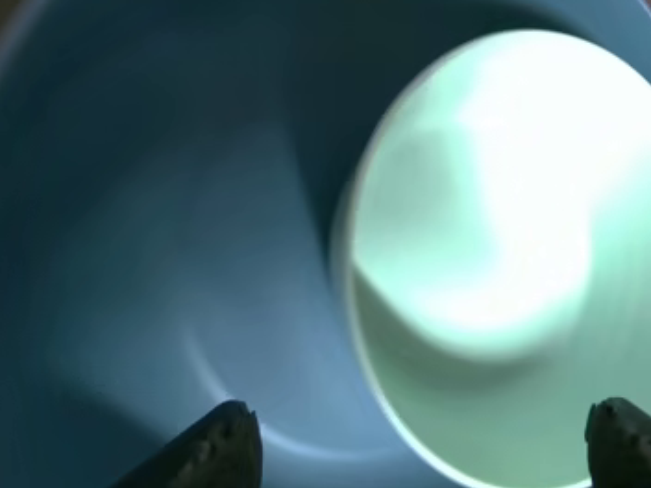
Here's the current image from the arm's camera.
[INFO] pixel (537, 215) depth from viewpoint (metres): 0.196
[INFO] nearer of pixel (95, 337) and pixel (483, 329): pixel (95, 337)
[INFO] pixel (417, 248) behind pixel (102, 122) (depth) (metres): 0.044
[INFO] pixel (226, 254) z distance from camera (metres): 0.165
[INFO] pixel (115, 285) depth value (metres): 0.153
